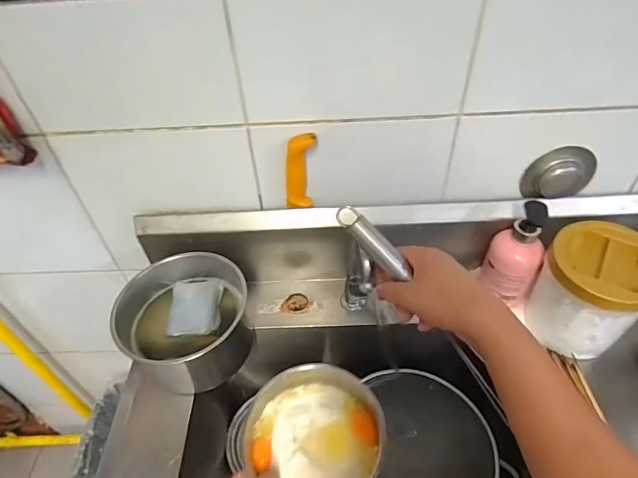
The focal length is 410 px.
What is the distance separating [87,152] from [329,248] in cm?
41.9

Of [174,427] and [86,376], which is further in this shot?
[86,376]

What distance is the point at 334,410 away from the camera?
1.804 ft

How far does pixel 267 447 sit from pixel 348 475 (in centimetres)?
10.8

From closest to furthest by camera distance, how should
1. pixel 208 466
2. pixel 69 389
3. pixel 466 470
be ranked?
pixel 466 470, pixel 208 466, pixel 69 389

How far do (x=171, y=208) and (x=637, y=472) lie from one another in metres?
0.68

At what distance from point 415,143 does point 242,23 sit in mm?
296

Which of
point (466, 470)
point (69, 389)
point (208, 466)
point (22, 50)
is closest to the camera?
point (22, 50)

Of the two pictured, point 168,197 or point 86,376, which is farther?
point 86,376

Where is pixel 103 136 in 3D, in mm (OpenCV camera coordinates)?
(-323, -155, 617)

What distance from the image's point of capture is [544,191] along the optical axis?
67.1 centimetres

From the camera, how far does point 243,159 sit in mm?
643

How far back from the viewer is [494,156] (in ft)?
2.14

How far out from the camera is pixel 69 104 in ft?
1.90

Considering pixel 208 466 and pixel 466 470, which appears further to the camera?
pixel 208 466

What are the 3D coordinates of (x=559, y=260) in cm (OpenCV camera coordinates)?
(32.9, 3.0, 57.1)

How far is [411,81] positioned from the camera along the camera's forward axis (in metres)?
0.58

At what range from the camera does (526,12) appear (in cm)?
78.0

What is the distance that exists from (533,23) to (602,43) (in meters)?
0.13

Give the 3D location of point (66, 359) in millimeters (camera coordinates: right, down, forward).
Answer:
(-642, 306, 1042)

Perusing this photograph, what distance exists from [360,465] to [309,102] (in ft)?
1.61

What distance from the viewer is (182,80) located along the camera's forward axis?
56.4 centimetres

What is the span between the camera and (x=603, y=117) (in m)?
0.61
